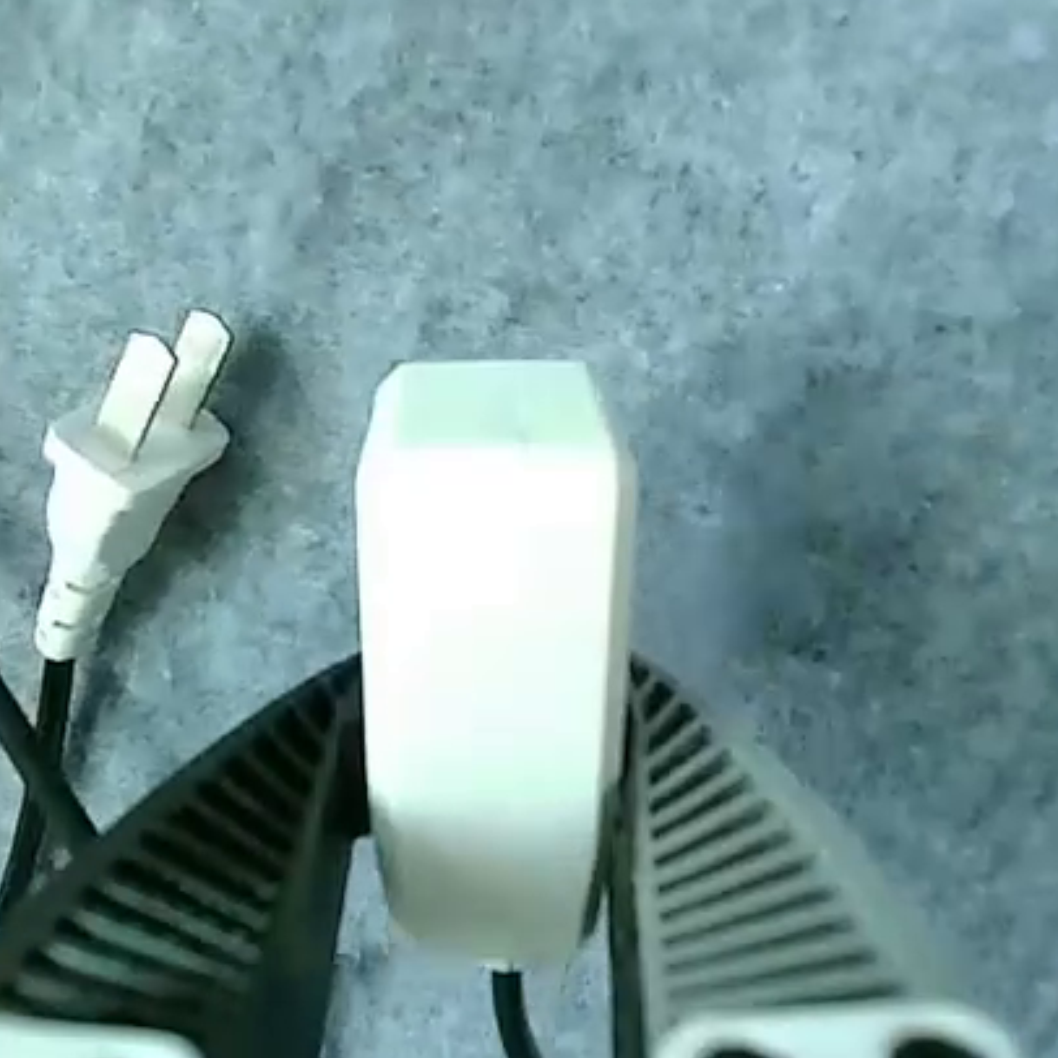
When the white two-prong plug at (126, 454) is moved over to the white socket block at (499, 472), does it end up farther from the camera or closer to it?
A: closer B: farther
A: closer
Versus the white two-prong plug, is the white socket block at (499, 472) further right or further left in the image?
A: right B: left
A: right
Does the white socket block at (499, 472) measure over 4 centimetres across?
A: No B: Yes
A: No
